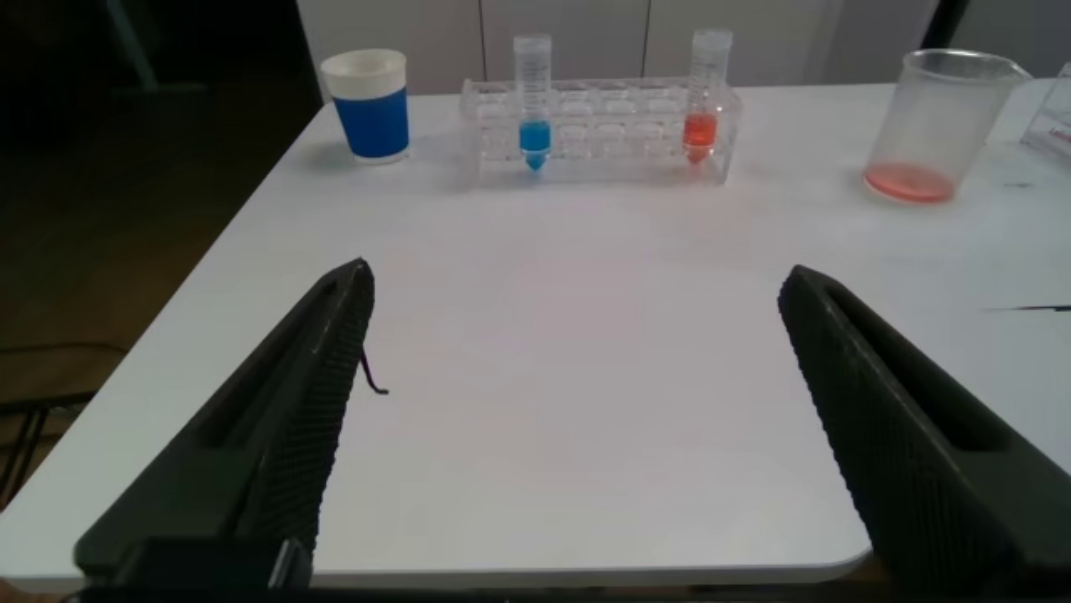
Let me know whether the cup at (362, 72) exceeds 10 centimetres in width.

nope

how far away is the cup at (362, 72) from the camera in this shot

It's about 52 centimetres away.

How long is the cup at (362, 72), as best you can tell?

Maybe 11 centimetres.

